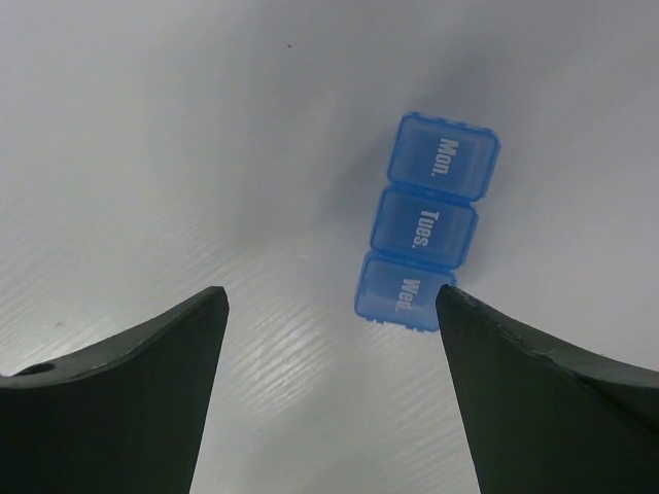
the pill box at (443, 156), width
Answer in cm. Roughly is fine.
=> 3
Looking at this picture, how long is the pill box at (443, 156)? Answer in cm. Roughly is fine.
=> 4
From the camera, how far is the pill box at (443, 156)? Answer in cm. Roughly is fine.
=> 16
